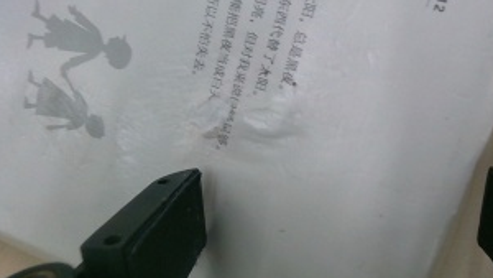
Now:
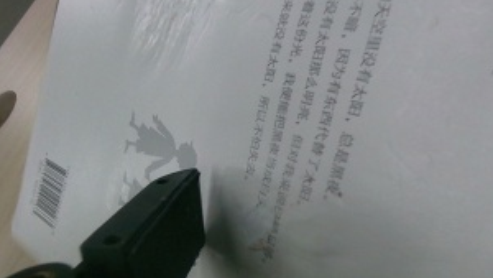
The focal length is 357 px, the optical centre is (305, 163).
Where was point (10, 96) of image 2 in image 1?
out of view
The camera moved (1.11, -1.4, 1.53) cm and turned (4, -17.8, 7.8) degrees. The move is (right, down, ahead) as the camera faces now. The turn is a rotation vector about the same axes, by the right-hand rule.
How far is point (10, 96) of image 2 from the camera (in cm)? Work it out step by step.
In image 1: out of view, so can't triangulate
Depth ≈ 31.9 cm
